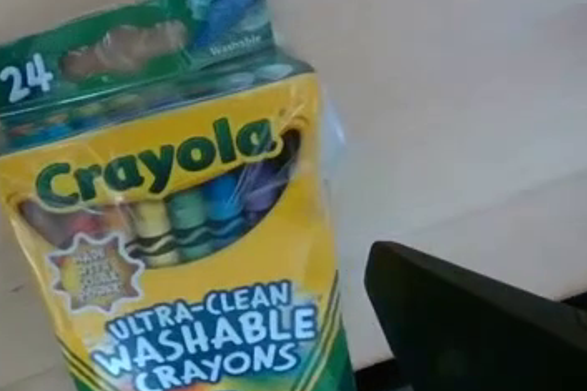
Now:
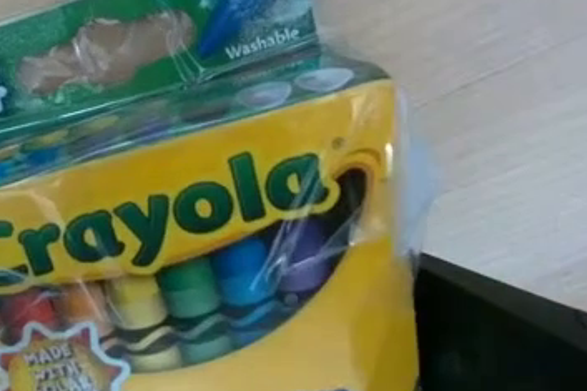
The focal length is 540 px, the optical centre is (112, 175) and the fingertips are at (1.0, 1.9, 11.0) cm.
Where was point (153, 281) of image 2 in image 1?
[162, 204]
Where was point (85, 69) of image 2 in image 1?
[112, 60]
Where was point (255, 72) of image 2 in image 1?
[230, 65]
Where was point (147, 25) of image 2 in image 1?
[155, 30]
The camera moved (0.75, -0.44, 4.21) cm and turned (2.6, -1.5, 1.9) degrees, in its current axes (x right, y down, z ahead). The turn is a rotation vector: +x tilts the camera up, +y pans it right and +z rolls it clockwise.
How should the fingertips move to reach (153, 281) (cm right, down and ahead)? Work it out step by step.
Match in image 1: (162, 204)
Lens distortion: small
Corrected for the turn = (162, 204) rotated by (-2.6, 1.5, -1.9) degrees = (178, 227)
Parallax in y = 227 - 281 = -54 px
Pixels from centre = 227 - 175 = 52 px
Depth = (focal length · move down - pixels from centre · move ahead) / parallax = (540 · (-0.44) - 52 · 4.21) / (-54) = (-237.6 - 218.92) / (-54) = -456.52 / (-54) = 8.5 cm
Right of the camera = (x - centre x) · depth / focal length = (153 - 112) · 8.5 / 540 = 0.6 cm
Down from the camera = (y - centre y) · depth / focal length = (281 - 175) · 8.5 / 540 = 1.7 cm
From the fingertips = (right, down, depth) - fingertips = (0.6, 1.7, 8.5) - (1.0, 1.9, 11.0) = (-0.4, -0.2, -2.5) cm
Is that point where the fingertips would close? maybe
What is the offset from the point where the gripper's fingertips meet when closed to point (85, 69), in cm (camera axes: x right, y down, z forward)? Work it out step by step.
Match in image 1: (112, 60)
Lens distortion: small
Corrected for the turn = (112, 60) rotated by (-2.6, 1.5, -1.9) degrees = (123, 85)
Parallax in x = 123 - 85 = 38 px
Pixels from centre = 123 - 112 = 11 px
Depth = (focal length · move right - pixels from centre · move ahead) / parallax = (540 · 0.75 - 11 · 4.21) / 38 = (405 - 46.31) / 38 = 358.69 / 38 = 9.4 cm
Right of the camera = (x - centre x) · depth / focal length = (85 - 112) · 9.4 / 540 = -0.5 cm
Down from the camera = (y - centre y) · depth / focal length = (69 - 175) · 9.4 / 540 = -1.8 cm
From the fingertips = (right, down, depth) - fingertips = (-0.5, -1.8, 9.4) - (1.0, 1.9, 11.0) = (-1.5, -3.7, -1.6) cm
Is that point where the fingertips would close? no
